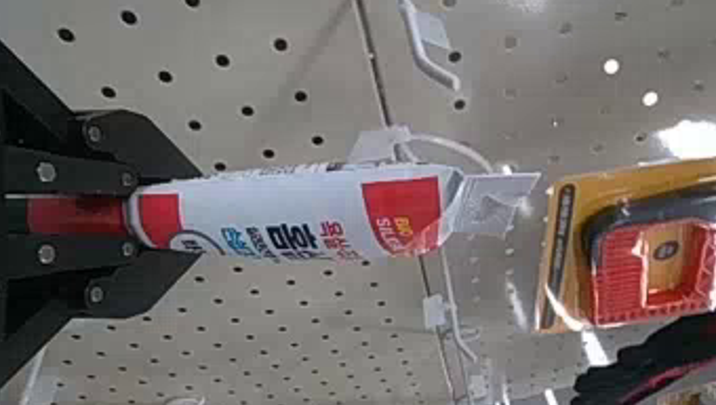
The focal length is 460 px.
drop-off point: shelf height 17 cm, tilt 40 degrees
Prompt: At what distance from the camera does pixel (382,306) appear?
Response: About 385mm.

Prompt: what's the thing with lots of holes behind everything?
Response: a pegboard

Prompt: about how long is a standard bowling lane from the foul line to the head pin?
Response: it's about 18 metres, or 60 feet, from the foul line to the head pin.

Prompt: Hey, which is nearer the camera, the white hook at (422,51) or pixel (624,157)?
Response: The white hook at (422,51).

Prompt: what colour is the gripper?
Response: black

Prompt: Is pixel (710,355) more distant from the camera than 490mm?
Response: No.

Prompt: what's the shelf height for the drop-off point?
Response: 17 cm

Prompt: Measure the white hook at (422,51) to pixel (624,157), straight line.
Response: About 223mm.

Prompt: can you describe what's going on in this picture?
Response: a black gripper is lined up with a white and red tube with korean writing on it, in front of a pegboard with hooks. on the right there's a packaged item with a red part on a yellow card, and something dark below it.

